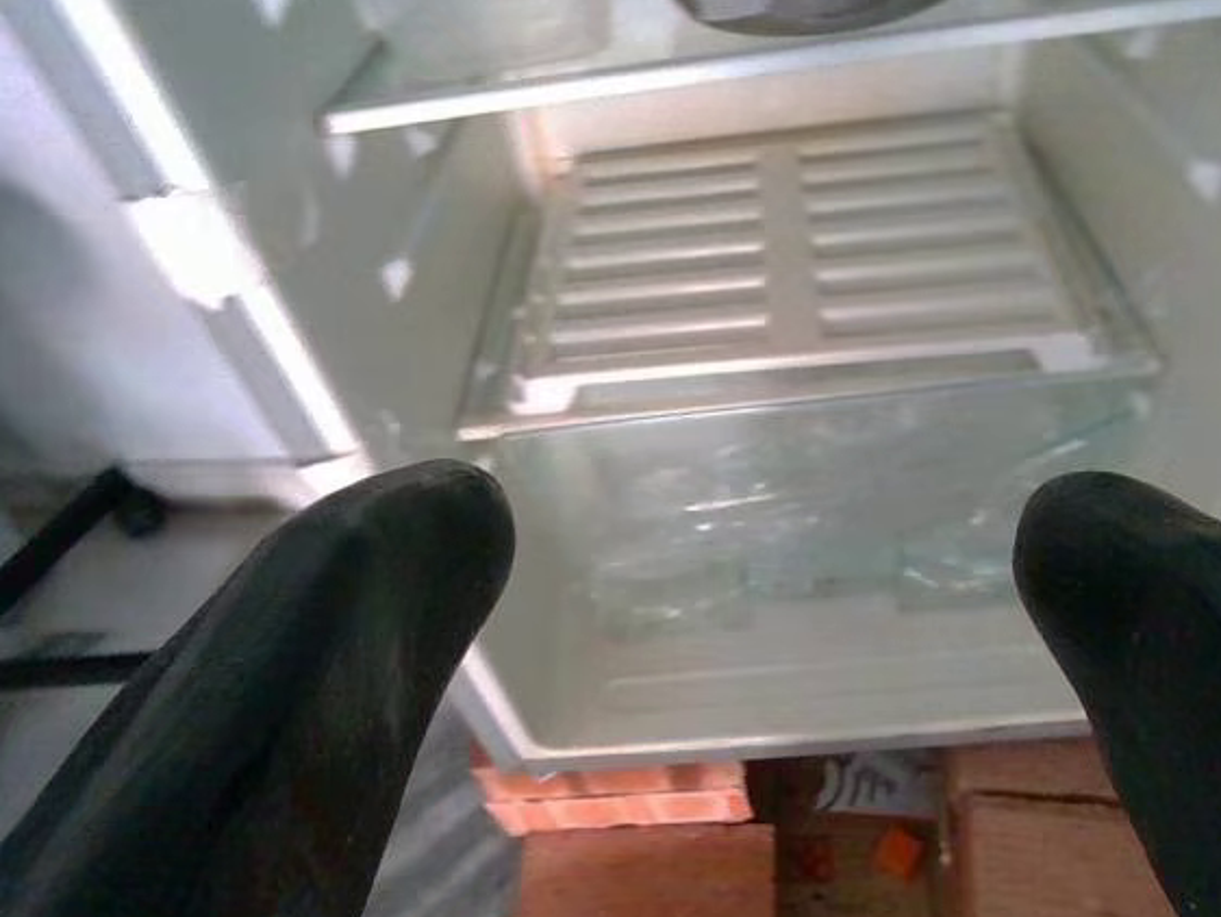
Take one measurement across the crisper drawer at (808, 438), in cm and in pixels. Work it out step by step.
Physical size ≈ 35.9 cm
Edges: (487, 461), (1141, 416)
Size in the image = √((1141 - 487)² + (461 - 416)²) = 656 px
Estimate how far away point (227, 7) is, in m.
0.298
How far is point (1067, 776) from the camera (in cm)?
57.3
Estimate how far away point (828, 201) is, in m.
0.534
